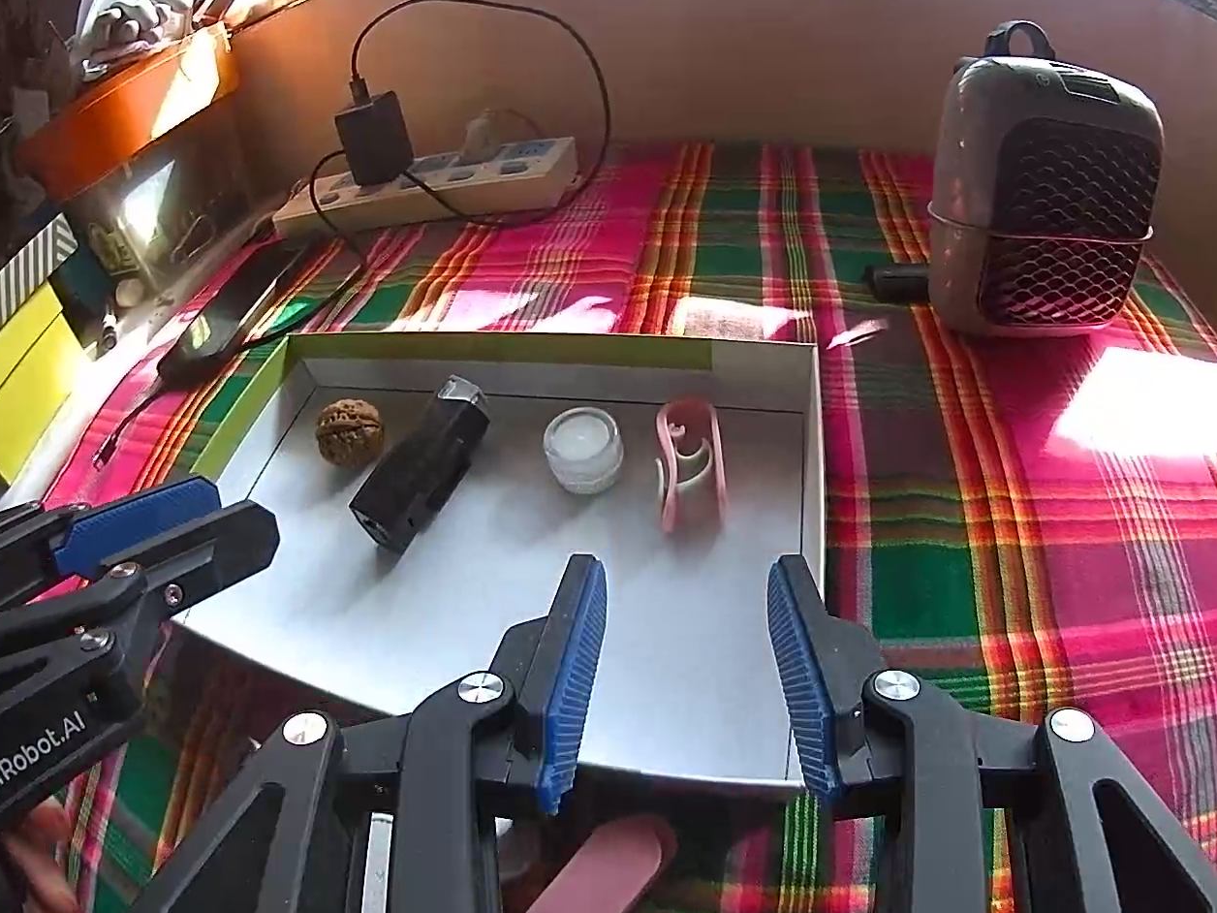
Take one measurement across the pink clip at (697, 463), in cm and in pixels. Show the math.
True size: about 2.2 cm
Edges: (657, 466), (723, 462)
Size in pixels = sqrt((723 - 657)^2 + (466 - 462)^2) = 66 px
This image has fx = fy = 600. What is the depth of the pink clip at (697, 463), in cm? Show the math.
Distance = focal length * true size / size in pixels = 600 * 2.2 / 66 = 20.0 cm
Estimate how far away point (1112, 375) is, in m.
0.239
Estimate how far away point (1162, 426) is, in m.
0.214
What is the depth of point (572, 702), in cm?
8.3
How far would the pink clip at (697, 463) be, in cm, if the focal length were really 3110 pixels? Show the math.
Distance = focal length * true size / size in pixels = 3110 * 2.2 / 66 = 103.7 cm
